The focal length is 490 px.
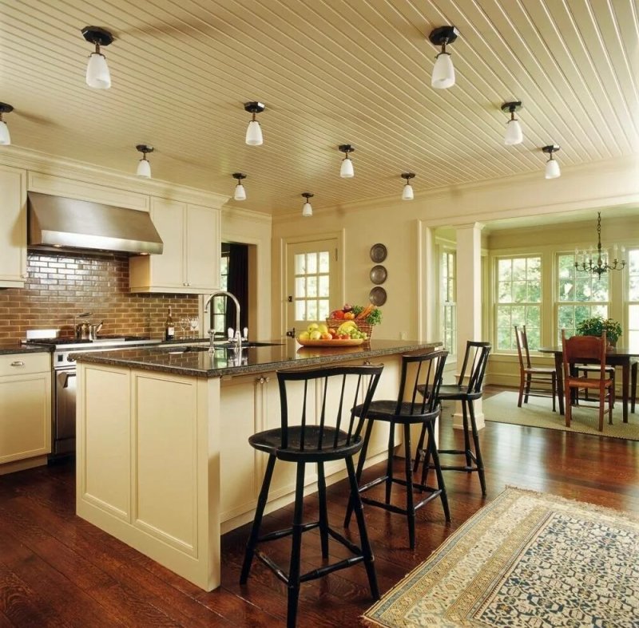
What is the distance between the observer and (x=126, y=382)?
8.07 feet

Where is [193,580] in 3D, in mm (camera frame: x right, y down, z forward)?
(-538, 1142, 2115)

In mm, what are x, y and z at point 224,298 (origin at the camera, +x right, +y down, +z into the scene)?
(-1377, -232, 7191)

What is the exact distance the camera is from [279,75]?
2705mm

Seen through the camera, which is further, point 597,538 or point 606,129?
point 606,129

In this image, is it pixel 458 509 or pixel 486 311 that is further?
pixel 486 311

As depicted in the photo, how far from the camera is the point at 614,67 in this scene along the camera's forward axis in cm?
268

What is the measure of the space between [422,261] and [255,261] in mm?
2274

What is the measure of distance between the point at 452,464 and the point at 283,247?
12.4 ft

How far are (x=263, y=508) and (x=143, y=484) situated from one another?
2.22 feet

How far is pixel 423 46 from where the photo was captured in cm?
243

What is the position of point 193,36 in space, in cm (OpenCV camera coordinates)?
(-59, -130, 231)

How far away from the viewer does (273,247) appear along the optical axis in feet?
21.9

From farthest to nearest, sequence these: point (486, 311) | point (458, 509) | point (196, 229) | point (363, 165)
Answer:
point (486, 311) → point (196, 229) → point (363, 165) → point (458, 509)

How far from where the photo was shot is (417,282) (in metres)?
5.40

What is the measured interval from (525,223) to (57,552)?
662 cm

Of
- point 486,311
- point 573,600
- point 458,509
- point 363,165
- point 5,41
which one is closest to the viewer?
point 573,600

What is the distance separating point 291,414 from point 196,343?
8.02 ft

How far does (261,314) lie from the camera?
655cm

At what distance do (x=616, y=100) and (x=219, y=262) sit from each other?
12.9 feet

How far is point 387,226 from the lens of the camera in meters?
5.65

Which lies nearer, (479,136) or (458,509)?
(458,509)

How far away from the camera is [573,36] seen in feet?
7.80
